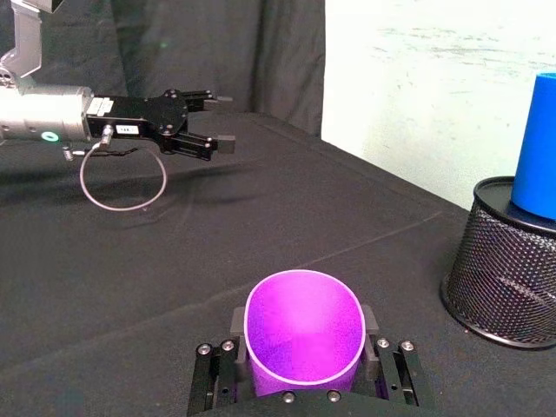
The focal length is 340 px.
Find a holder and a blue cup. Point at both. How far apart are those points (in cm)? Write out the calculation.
Holder: at (509, 278), depth ≈ 22.5 cm
Blue cup: at (538, 148), depth ≈ 20.6 cm
Difference across the image ≈ 8.3 cm
Depth difference = 22.5 - 20.6 = 1.9 cm
Total distance = √(difference across the image² + depth difference²) = √(8.3² + 1.9²) = 8.5 cm
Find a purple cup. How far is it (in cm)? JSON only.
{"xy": [303, 329], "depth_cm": 17.6}
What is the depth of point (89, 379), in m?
0.217
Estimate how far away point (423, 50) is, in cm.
74.3
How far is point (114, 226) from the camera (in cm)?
37.9
